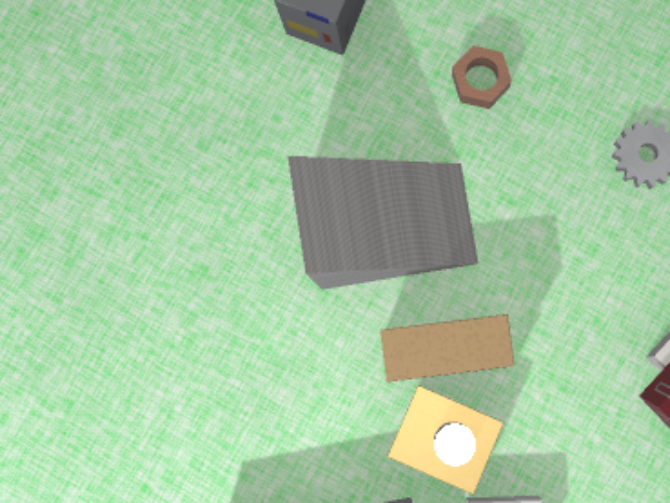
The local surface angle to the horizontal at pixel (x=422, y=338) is 0°.
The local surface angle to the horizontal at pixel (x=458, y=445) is 0°.
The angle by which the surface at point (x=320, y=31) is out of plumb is 0°.
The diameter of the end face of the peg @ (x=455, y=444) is 2.6 centimeters.
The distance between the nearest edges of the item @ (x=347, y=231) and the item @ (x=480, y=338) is 3.9 centimeters.
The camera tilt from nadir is 9°.
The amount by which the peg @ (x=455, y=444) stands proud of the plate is 4.2 centimeters.
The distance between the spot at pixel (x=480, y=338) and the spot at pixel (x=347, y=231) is 11.3 centimeters.
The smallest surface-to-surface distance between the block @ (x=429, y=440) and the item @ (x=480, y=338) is 0.5 centimeters.
